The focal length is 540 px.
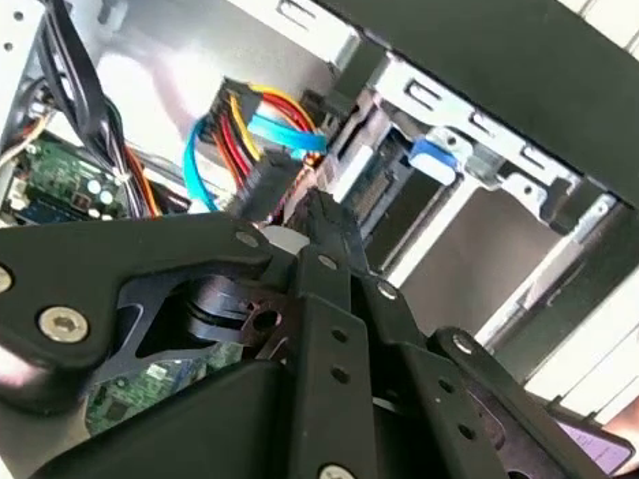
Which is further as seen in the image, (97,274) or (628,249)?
(628,249)

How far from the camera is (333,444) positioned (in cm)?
6.9

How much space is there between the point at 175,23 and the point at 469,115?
0.684 ft

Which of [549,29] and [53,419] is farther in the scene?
[549,29]

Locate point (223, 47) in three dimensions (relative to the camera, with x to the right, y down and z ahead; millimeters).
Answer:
(-58, -115, 323)

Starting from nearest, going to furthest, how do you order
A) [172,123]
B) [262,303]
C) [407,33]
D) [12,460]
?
[12,460] < [262,303] < [407,33] < [172,123]

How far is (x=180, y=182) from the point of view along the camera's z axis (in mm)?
357

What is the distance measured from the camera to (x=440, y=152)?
0.196m

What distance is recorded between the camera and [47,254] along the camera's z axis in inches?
3.09

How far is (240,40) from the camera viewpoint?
12.68 inches

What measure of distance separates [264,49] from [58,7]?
0.149 metres

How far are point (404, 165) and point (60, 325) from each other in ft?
0.505

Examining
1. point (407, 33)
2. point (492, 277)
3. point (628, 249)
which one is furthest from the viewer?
point (492, 277)

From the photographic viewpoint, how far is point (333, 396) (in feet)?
0.254

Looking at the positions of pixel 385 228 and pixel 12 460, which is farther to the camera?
pixel 385 228

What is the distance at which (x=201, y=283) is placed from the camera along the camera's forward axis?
0.106 metres

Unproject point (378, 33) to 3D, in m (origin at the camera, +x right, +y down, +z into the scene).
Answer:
(0.017, -0.061, 0.163)

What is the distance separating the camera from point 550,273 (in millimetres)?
209

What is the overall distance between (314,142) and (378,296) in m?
0.128

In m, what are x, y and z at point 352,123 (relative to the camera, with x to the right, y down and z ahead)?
(0.015, -0.052, 0.247)

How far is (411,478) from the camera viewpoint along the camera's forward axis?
8.0 cm

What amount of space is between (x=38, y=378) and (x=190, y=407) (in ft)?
0.066
